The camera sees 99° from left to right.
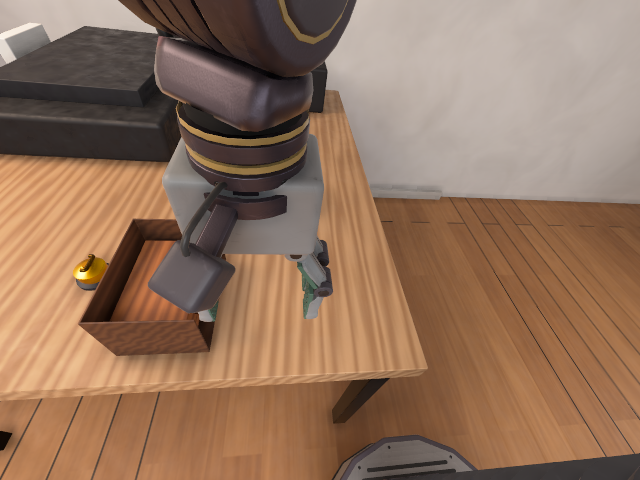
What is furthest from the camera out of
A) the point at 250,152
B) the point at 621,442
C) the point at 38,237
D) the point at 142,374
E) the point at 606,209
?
the point at 606,209

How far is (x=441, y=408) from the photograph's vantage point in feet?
3.907

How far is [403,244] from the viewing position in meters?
1.823

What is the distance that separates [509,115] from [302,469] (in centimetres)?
219.6

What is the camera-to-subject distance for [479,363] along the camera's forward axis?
1343 millimetres

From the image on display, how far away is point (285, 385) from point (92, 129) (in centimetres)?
113.2

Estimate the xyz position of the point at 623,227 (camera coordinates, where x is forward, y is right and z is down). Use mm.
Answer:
(2228, 2448, -101)

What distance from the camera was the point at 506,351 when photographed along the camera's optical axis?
1.400 m

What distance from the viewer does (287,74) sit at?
0.099 metres

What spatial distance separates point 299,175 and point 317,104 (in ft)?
3.980

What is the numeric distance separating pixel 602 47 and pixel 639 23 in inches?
6.25

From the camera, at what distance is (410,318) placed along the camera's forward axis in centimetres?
61.1

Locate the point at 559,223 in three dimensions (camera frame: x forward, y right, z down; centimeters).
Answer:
(216.7, 188.0, -12.9)

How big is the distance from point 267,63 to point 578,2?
2106mm

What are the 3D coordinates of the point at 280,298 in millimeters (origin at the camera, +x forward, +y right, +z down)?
(607, -87, 129)

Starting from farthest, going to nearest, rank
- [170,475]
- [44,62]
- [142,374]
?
[170,475] → [44,62] → [142,374]

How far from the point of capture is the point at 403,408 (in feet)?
3.853

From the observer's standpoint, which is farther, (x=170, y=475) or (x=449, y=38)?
(x=449, y=38)

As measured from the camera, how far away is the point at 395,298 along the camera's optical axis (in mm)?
641

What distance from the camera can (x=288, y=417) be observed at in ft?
3.630

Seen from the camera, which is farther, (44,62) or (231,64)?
(44,62)

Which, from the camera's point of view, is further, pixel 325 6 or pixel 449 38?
pixel 449 38

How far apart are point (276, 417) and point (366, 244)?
83.7 centimetres
